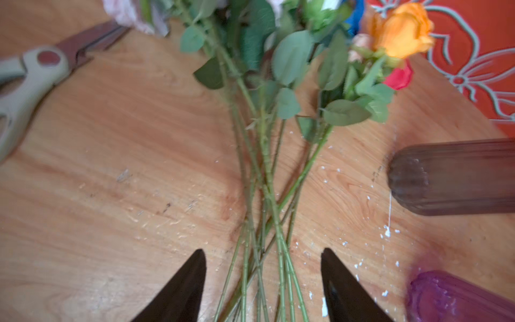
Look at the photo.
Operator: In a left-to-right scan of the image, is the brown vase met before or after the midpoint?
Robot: After.
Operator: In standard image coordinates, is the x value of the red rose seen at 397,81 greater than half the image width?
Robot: Yes.
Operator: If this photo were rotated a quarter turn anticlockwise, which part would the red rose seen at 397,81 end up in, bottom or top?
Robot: Top.
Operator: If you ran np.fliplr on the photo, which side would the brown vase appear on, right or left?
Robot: Left.
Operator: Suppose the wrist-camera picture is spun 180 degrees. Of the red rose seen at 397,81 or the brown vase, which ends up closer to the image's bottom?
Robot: The red rose.
